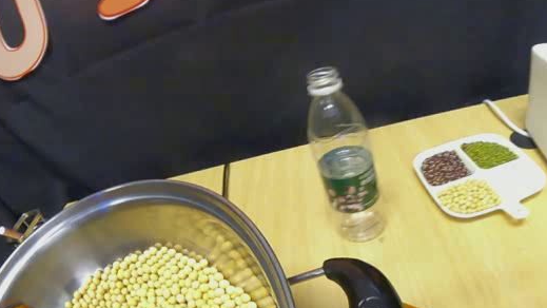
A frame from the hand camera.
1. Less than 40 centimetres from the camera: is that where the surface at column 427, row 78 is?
No
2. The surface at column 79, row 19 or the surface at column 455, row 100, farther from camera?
surface at column 455, row 100
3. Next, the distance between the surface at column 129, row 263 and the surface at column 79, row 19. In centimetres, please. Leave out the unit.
55.5
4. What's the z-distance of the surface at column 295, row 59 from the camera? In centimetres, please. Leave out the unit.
60.2
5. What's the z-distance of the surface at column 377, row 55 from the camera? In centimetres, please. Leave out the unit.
59.0
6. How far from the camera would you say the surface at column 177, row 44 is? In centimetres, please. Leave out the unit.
57.6
